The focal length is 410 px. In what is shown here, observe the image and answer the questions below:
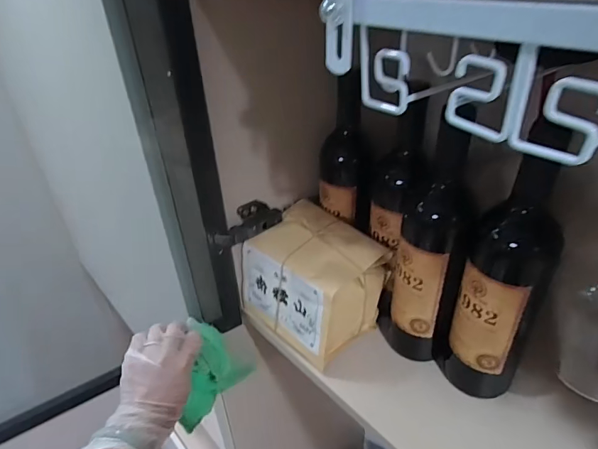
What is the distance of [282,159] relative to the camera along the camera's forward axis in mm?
517

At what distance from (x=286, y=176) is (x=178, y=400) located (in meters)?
0.293

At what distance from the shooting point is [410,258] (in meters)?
0.425

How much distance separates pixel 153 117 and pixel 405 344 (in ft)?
1.266

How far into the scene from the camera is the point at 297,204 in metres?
0.563

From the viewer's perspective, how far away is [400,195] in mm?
469

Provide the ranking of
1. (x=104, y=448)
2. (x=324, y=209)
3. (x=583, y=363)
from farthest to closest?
(x=324, y=209) > (x=104, y=448) > (x=583, y=363)

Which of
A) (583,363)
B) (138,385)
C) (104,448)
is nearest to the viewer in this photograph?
(583,363)

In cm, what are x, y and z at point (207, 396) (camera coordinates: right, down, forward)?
(-12.6, 23.6, 56.8)

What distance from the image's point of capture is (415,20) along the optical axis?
0.760 feet

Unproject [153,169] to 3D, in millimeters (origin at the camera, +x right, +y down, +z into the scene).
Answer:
(-152, -58, 434)

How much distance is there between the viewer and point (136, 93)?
393 millimetres

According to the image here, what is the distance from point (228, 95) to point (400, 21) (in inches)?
9.42

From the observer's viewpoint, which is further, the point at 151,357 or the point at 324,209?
the point at 324,209

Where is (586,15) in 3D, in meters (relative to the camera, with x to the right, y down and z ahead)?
(0.127, -0.093, 0.183)

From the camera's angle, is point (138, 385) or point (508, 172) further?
point (138, 385)

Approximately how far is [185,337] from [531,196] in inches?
15.35

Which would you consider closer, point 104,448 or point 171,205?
point 104,448

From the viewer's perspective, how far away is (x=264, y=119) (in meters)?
0.474

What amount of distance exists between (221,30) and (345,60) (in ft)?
0.616

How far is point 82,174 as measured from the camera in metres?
0.748

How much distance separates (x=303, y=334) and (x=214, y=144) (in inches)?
9.45

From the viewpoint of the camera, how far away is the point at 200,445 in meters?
1.272
